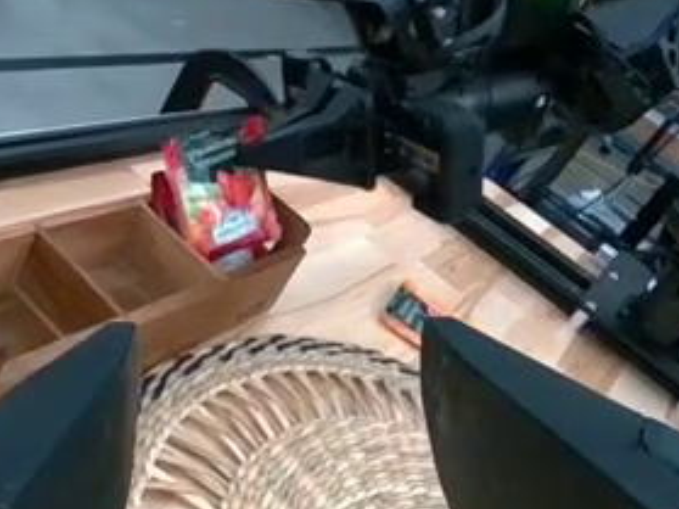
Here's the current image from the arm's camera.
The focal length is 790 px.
pixel (475,120) depth from viewpoint: 41.5 cm.
pixel (672,368) depth from viewpoint: 70.8 cm.
pixel (305,429) depth from viewpoint: 42.9 cm.
pixel (212,480) depth from viewpoint: 36.6 cm.
